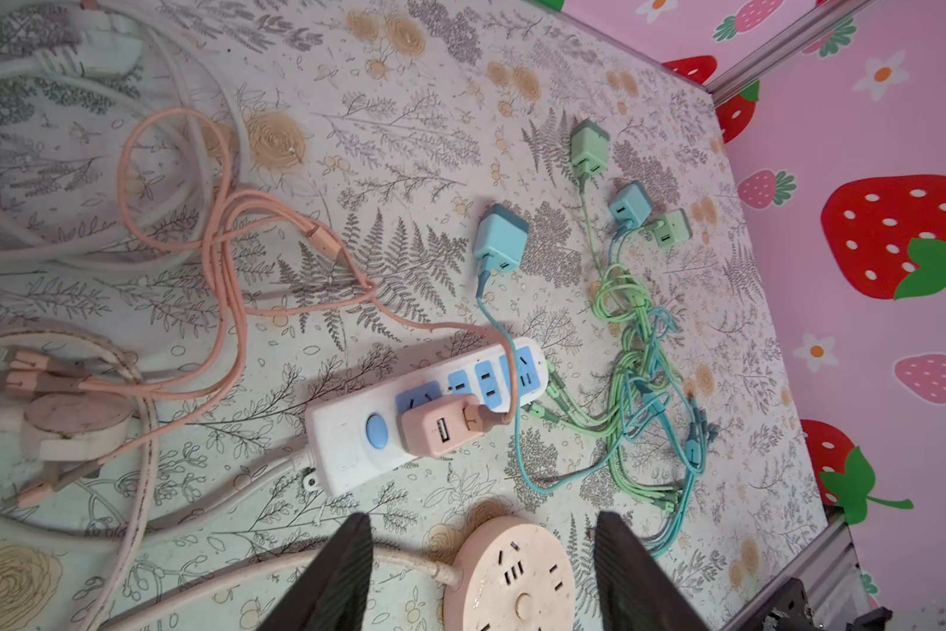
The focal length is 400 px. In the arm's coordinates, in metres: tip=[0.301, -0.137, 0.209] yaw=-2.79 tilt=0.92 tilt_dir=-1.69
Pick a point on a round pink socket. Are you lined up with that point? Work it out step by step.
Round pink socket: pixel (515, 585)
Spot straight below the gripper: (330, 485)
Error right in the image ≈ 0.134 m
Error up in the image ≈ -0.067 m
Image right, in the arm's axes = (cos(yaw), sin(yaw)) = (cos(-2.79), sin(-2.79)) = (-0.939, -0.344)
Image up, in the arm's axes = (-sin(yaw), cos(yaw)) = (0.344, -0.939)
Move = error right · image right + error up · image up = 0.134 · (-0.939, -0.344) + (-0.067) · (0.344, -0.939) = (-0.149, 0.017) m
Goal = tip + move = (0.301, -0.137) + (-0.149, 0.017) = (0.152, -0.120) m
Distance to move = √((-0.149)² + 0.017²) = 0.150 m
Lined up (within 0.02 m)? 0.150 ≥ 0.02, so no
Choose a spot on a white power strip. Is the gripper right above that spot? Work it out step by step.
White power strip: pixel (341, 432)
Spot straight below the gripper: (330, 485)
Error right in the image ≈ 0.002 m
Error up in the image ≈ 0.029 m
Image right, in the arm's axes = (cos(yaw), sin(yaw)) = (cos(-2.79), sin(-2.79)) = (-0.939, -0.344)
Image up, in the arm's axes = (-sin(yaw), cos(yaw)) = (0.344, -0.939)
Move = error right · image right + error up · image up = 0.002 · (-0.939, -0.344) + 0.029 · (0.344, -0.939) = (0.008, -0.028) m
Goal = tip + move = (0.301, -0.137) + (0.008, -0.028) = (0.309, -0.165) m
Distance to move = √(0.008² + (-0.028)²) = 0.029 m
Lined up (within 0.02 m)? 0.029 ≥ 0.02, so no
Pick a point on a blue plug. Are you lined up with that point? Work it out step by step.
Blue plug: pixel (498, 235)
Spot straight below the gripper: (330, 485)
Error right in the image ≈ 0.119 m
Error up in the image ≈ 0.185 m
Image right, in the arm's axes = (cos(yaw), sin(yaw)) = (cos(-2.79), sin(-2.79)) = (-0.939, -0.344)
Image up, in the arm's axes = (-sin(yaw), cos(yaw)) = (0.344, -0.939)
Move = error right · image right + error up · image up = 0.119 · (-0.939, -0.344) + 0.185 · (0.344, -0.939) = (-0.048, -0.215) m
Goal = tip + move = (0.301, -0.137) + (-0.048, -0.215) = (0.253, -0.352) m
Distance to move = √((-0.048)² + (-0.215)²) = 0.220 m
Lined up (within 0.02 m)? 0.220 ≥ 0.02, so no
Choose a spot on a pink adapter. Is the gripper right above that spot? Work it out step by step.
Pink adapter: pixel (438, 426)
Spot straight below the gripper: (330, 485)
Error right in the image ≈ 0.046 m
Error up in the image ≈ 0.031 m
Image right, in the arm's axes = (cos(yaw), sin(yaw)) = (cos(-2.79), sin(-2.79)) = (-0.939, -0.344)
Image up, in the arm's axes = (-sin(yaw), cos(yaw)) = (0.344, -0.939)
Move = error right · image right + error up · image up = 0.046 · (-0.939, -0.344) + 0.031 · (0.344, -0.939) = (-0.033, -0.045) m
Goal = tip + move = (0.301, -0.137) + (-0.033, -0.045) = (0.268, -0.182) m
Distance to move = √((-0.033)² + (-0.045)²) = 0.056 m
Lined up (within 0.02 m)? 0.056 ≥ 0.02, so no
